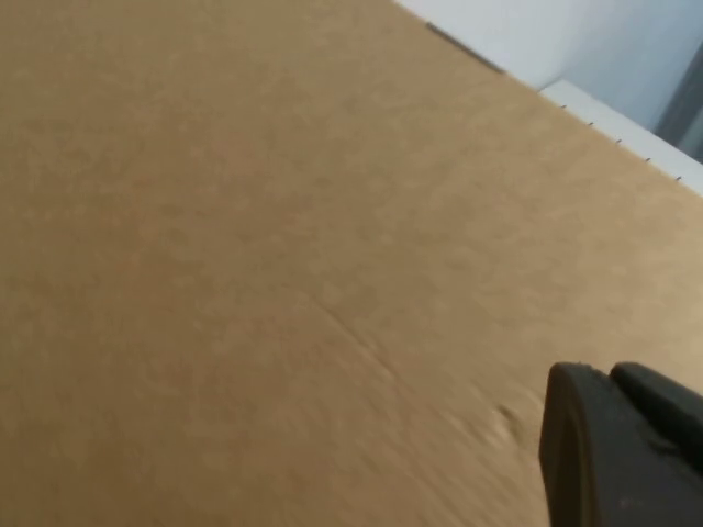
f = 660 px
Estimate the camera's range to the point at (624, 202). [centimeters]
The depth is 28.2 centimeters.
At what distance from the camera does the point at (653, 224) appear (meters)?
Approximately 0.277 meters.
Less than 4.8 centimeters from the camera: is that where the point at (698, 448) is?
No.
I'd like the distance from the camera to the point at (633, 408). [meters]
Close to 0.097 meters.
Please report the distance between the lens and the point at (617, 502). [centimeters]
About 7.1 centimeters.
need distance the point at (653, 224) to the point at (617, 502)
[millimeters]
~232 millimeters
